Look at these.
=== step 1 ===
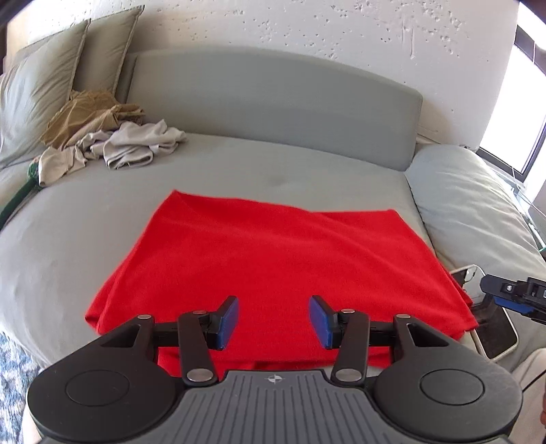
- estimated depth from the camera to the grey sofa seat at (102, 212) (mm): 318
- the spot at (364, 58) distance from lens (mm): 588
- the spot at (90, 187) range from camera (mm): 366
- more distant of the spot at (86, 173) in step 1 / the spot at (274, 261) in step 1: spot at (86, 173) in step 1
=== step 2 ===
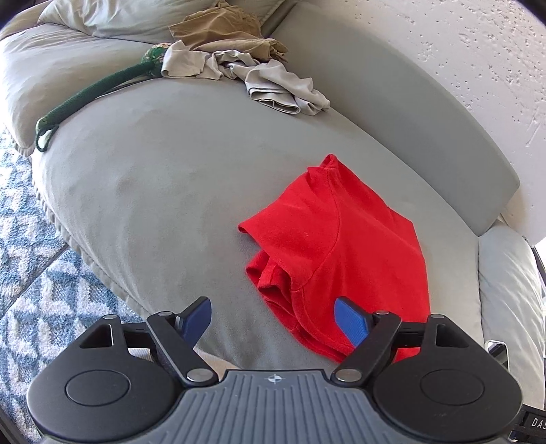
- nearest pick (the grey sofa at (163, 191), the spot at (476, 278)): grey sofa at (163, 191)
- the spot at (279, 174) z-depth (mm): 306
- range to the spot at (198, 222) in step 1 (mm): 313
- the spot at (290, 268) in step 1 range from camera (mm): 278
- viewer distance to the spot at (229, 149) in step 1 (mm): 540
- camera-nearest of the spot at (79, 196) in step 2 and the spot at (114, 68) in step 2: spot at (79, 196) in step 2
